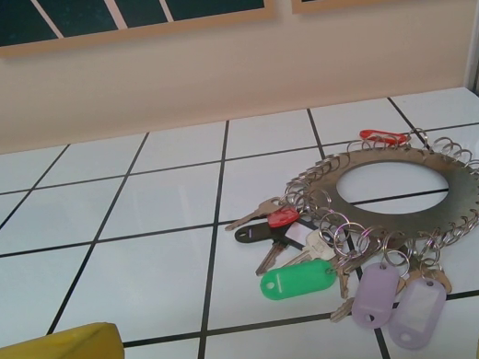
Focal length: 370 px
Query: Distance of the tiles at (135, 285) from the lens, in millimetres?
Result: 250 mm
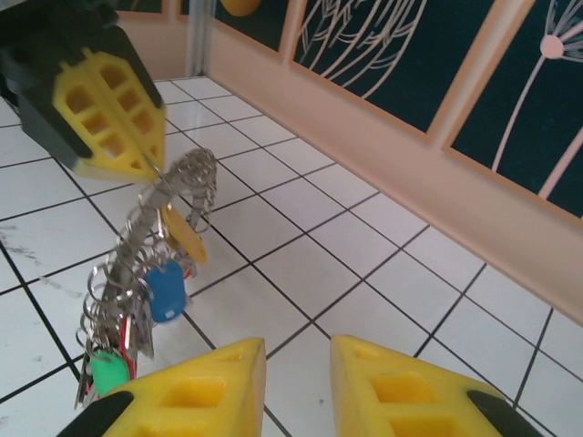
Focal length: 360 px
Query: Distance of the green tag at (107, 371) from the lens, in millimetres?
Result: 195 mm
